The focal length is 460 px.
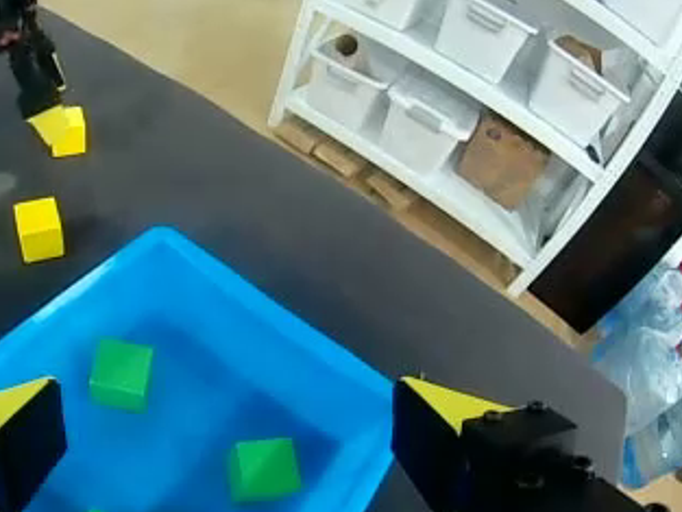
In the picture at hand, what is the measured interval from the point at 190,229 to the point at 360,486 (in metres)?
0.231

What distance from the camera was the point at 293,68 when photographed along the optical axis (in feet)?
5.045

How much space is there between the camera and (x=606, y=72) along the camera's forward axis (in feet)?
3.814

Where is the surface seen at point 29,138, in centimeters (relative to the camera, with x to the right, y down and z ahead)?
(-27.5, -10.5, 33.4)

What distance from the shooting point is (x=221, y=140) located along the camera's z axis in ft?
1.378

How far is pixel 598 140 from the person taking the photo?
1267mm

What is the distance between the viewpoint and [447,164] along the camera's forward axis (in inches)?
64.89

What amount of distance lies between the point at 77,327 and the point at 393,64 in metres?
1.467

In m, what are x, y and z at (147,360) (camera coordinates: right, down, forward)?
(-0.101, 0.057, 0.226)

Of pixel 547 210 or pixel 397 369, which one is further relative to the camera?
pixel 547 210

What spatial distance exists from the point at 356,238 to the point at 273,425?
0.185 metres

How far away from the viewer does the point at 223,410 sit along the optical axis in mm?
255

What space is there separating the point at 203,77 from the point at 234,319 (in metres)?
1.797

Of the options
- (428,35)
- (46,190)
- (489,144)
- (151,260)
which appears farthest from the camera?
(489,144)

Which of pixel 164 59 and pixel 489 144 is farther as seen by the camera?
pixel 164 59

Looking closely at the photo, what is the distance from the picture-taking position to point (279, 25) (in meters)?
2.373

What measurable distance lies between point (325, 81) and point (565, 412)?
1407 mm

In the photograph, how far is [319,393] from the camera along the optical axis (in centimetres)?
25.2

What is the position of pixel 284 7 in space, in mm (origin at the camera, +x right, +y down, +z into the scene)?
(-301, -1552, 2577)

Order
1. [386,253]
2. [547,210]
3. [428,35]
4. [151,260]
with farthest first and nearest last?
[547,210]
[428,35]
[386,253]
[151,260]

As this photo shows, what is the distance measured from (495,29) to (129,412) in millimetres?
1324

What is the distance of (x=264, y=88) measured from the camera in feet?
6.146

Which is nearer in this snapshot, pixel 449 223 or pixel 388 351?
pixel 388 351
